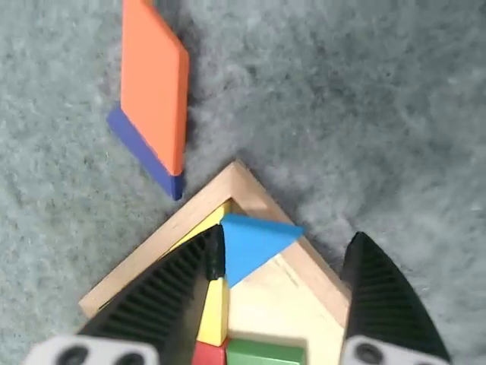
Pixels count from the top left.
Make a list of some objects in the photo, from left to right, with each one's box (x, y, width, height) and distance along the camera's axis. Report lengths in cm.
- wooden puzzle tray: [79, 160, 270, 205], 15.7 cm
- dark blue block: [107, 103, 76, 97], 16.1 cm
- orange parallelogram block: [121, 0, 68, 176], 14.0 cm
- yellow block: [169, 201, 63, 145], 16.4 cm
- blue triangle block: [221, 214, 82, 73], 13.8 cm

